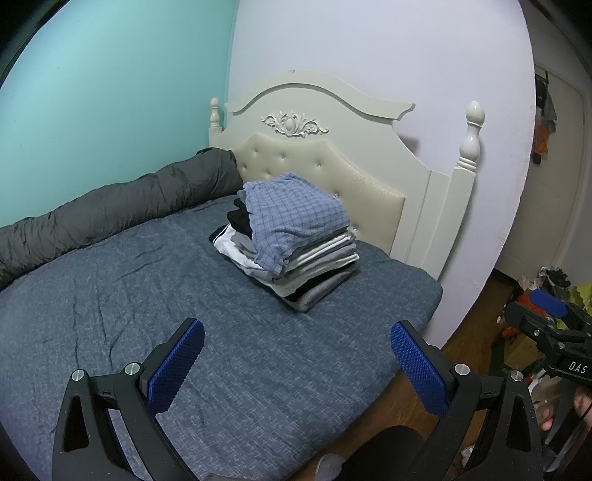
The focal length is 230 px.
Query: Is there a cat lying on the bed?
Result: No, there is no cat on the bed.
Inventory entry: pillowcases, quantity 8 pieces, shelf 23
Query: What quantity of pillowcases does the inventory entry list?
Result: 8 pieces
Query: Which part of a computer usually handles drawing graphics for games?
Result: the graphics card (GPU)
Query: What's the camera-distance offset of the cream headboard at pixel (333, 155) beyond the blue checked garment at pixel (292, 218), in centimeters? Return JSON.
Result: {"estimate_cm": 29.3}
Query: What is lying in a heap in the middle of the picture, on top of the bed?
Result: a stack of folded clothes
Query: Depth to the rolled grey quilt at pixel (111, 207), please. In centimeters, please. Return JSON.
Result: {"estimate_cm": 77.3}
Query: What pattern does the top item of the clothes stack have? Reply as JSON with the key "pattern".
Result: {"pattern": "checked"}
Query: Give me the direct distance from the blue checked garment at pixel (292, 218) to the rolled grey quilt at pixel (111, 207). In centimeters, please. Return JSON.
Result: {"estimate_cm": 90.3}
